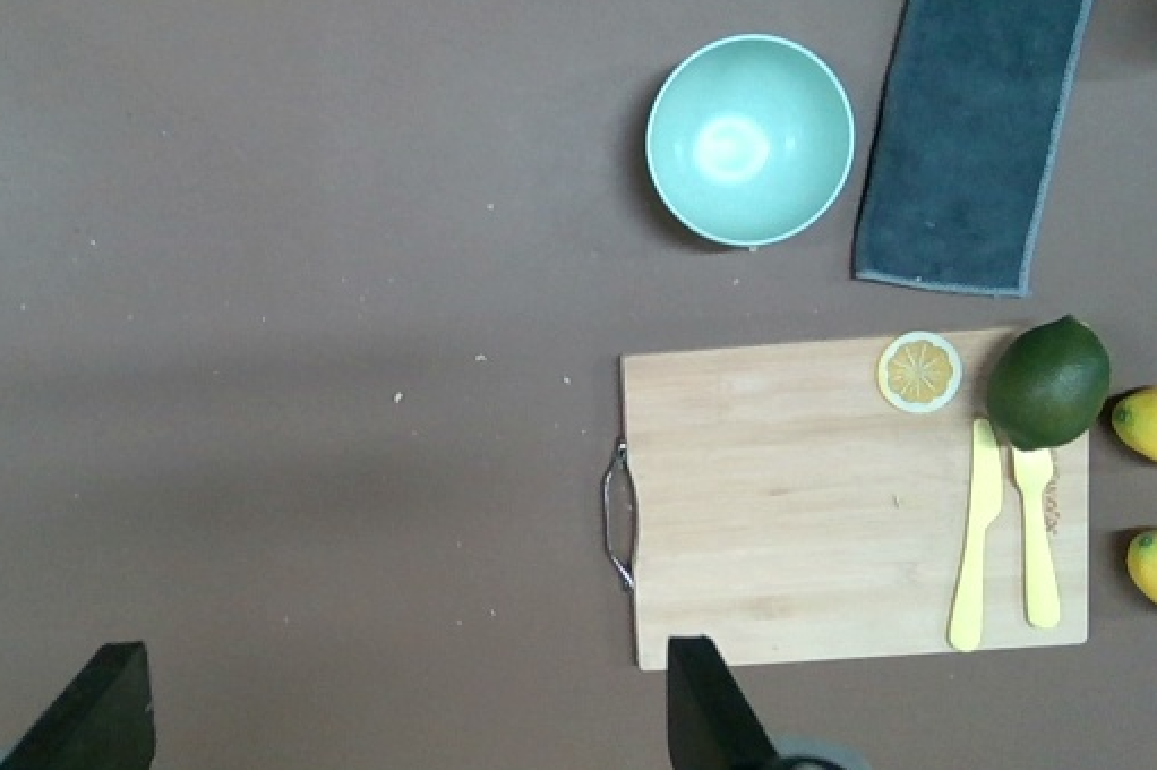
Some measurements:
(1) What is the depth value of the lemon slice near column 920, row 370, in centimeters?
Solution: 61.2 cm
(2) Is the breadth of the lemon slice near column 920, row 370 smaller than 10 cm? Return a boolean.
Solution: True
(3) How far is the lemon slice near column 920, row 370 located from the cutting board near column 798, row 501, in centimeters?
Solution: 12.5 cm
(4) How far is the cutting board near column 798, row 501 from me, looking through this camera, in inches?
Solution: 24.7 in
